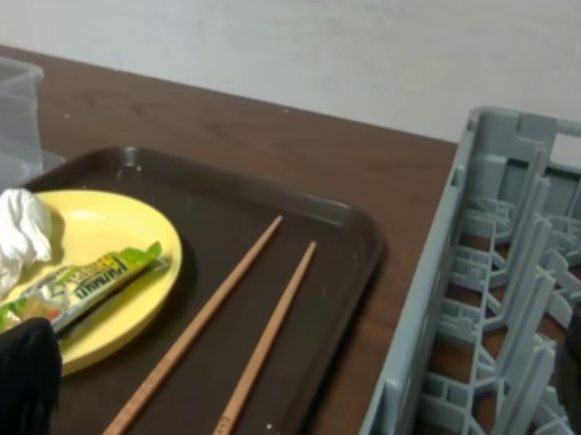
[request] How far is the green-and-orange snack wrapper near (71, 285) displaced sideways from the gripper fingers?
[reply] Estimate: 14.9 centimeters left.
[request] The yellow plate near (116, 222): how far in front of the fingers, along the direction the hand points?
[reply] The yellow plate near (116, 222) is 28.1 centimeters ahead.
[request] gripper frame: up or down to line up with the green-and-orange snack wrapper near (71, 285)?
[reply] It's down in the gripper's frame.
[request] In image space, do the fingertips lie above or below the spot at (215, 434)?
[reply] In the picture, the fingertips are above the spot at (215, 434).
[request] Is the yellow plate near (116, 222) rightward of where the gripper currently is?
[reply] no
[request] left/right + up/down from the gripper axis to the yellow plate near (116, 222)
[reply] Move the gripper 14.8 centimeters left and 13.1 centimeters down.
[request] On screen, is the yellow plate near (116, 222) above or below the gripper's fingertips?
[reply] The yellow plate near (116, 222) appears above the gripper's fingertips in the image.
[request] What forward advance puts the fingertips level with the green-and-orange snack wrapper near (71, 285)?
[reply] The green-and-orange snack wrapper near (71, 285): 19.7 centimeters.
